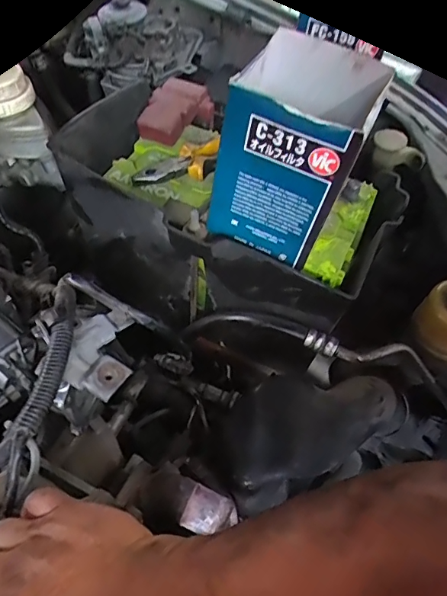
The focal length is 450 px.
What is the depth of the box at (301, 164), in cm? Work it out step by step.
Edge pixels: (327, 41), (241, 242)
Actual size ≈ 20.3 cm
Size in pixels = sqrt((327 - 241)^2 + (242 - 41)^2) = 219 px
Distance = focal length * actual size / size in pixels = 450 * 20.3 / 219 = 41.7 cm
